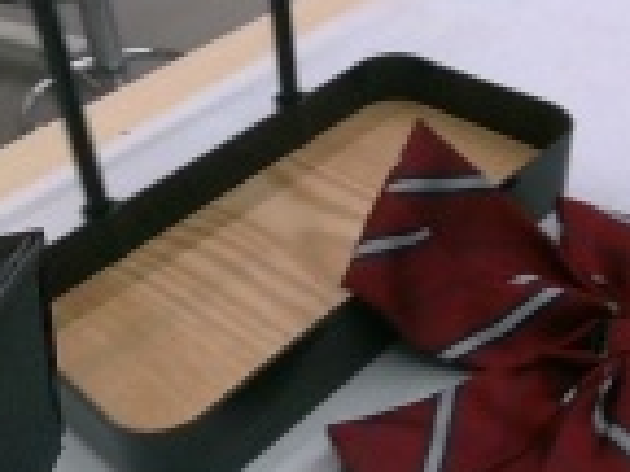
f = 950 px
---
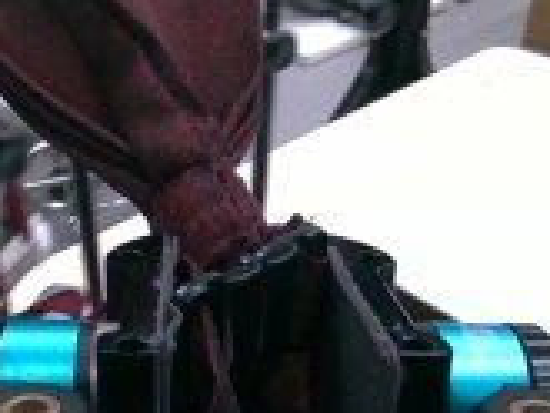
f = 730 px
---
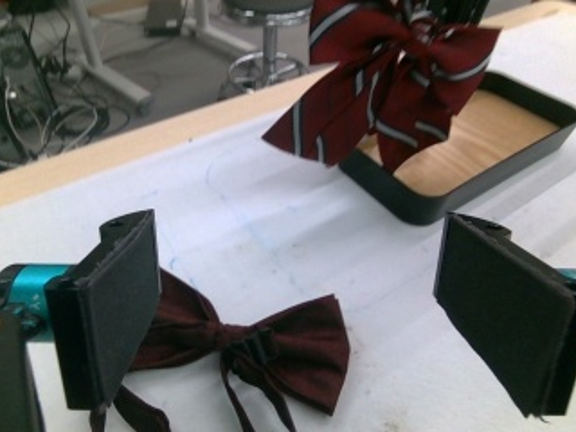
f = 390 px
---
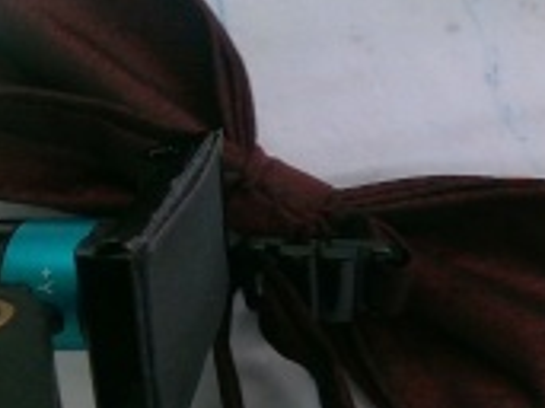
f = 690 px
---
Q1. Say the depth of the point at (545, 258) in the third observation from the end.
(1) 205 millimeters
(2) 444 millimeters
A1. (2) 444 millimeters

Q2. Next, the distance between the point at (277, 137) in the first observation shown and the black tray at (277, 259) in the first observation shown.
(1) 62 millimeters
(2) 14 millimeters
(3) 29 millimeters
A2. (1) 62 millimeters

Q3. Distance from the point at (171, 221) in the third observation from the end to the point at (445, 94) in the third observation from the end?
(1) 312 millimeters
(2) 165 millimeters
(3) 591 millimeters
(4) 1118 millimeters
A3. (3) 591 millimeters

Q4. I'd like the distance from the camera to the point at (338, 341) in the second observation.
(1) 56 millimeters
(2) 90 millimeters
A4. (2) 90 millimeters

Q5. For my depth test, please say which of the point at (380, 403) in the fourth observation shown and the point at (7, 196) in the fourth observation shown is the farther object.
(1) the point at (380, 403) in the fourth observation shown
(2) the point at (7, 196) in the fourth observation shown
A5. (1) the point at (380, 403) in the fourth observation shown

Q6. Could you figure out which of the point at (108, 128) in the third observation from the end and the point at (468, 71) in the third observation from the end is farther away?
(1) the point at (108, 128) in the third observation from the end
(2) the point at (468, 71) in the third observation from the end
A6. (2) the point at (468, 71) in the third observation from the end

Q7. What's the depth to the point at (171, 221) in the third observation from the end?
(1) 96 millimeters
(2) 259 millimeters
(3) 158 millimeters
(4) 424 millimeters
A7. (1) 96 millimeters

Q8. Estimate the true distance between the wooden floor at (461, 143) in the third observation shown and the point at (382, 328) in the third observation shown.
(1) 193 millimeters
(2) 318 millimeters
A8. (1) 193 millimeters

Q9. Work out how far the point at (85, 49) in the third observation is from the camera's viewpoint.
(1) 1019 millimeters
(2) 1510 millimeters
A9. (2) 1510 millimeters

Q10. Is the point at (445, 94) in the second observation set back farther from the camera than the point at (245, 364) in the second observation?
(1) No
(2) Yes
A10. (2) Yes

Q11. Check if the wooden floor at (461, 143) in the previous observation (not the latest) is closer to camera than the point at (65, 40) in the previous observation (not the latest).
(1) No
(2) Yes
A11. (2) Yes

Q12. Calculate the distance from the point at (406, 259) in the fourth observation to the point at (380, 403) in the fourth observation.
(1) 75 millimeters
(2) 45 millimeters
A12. (2) 45 millimeters

